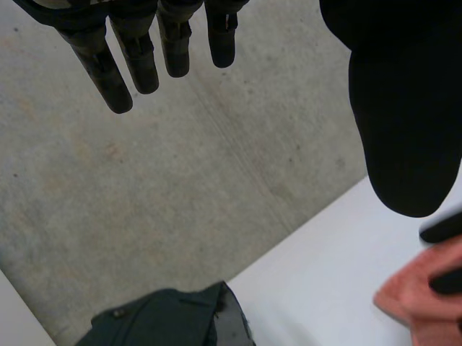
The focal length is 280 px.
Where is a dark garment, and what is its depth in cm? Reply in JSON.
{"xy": [169, 317], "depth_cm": 36.9}
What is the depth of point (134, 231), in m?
0.644
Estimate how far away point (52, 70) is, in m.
0.631
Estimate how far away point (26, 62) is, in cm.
62.2
